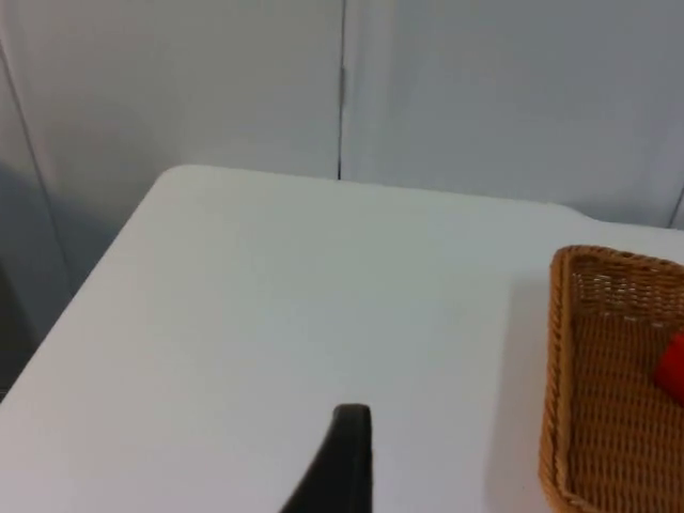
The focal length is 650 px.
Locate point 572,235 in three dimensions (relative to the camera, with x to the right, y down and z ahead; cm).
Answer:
(25.1, -3.6, 73.2)

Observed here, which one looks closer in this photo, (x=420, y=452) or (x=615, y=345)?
(x=420, y=452)

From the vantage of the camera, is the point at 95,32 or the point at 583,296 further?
the point at 95,32

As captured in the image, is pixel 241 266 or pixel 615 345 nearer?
pixel 615 345

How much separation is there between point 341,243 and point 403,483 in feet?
0.960

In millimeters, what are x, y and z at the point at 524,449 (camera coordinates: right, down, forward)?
(135, 138, 501)

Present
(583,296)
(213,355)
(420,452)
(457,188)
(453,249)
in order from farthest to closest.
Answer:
(457,188) → (453,249) → (583,296) → (213,355) → (420,452)

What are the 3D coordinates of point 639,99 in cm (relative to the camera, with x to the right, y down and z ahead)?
(30.7, -17.6, 69.2)

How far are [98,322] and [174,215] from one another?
0.176 metres

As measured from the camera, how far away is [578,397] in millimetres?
528

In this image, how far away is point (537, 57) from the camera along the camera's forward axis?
2.216 feet

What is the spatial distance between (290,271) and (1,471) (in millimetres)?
300

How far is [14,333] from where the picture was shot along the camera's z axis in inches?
40.94

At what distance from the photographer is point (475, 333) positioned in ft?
1.964

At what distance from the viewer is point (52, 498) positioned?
450mm

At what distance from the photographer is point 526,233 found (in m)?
0.731

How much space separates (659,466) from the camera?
48.1 centimetres

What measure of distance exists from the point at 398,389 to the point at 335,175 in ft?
1.096

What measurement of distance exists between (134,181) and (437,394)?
499mm

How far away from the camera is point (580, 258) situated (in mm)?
594

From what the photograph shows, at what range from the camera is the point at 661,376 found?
534 mm

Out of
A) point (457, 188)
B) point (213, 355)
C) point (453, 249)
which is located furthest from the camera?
point (457, 188)

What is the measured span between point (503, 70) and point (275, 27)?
0.242 m
